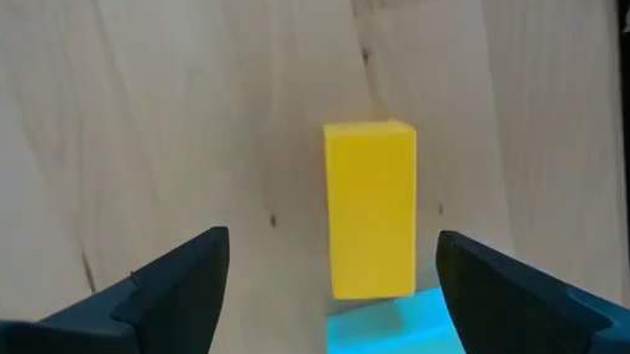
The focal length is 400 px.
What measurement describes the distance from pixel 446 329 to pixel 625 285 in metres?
0.099

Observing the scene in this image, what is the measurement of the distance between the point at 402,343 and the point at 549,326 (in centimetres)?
10.3

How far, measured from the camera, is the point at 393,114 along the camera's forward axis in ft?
0.556

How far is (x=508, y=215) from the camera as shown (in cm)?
18.3

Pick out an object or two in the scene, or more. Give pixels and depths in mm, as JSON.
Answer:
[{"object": "yellow rectangular block", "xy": [369, 205], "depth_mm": 142}, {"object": "bright teal block", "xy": [403, 347], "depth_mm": 160}]

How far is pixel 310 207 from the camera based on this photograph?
17.5 centimetres

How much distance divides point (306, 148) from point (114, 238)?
0.094 meters

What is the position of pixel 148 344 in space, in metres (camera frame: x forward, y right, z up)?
(0.062, -0.026, -0.027)

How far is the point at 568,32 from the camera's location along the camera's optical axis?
16.7 cm

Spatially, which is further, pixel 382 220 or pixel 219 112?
pixel 219 112

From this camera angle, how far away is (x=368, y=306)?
0.585 feet

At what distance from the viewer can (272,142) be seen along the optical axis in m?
0.168

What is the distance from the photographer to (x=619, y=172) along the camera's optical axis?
0.595 feet

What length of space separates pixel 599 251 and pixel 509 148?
67 millimetres

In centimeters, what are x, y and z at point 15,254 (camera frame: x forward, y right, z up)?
(17.0, -13.4, -3.5)

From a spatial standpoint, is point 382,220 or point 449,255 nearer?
point 449,255

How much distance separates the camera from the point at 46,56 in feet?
0.504

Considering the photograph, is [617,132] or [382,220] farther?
[617,132]
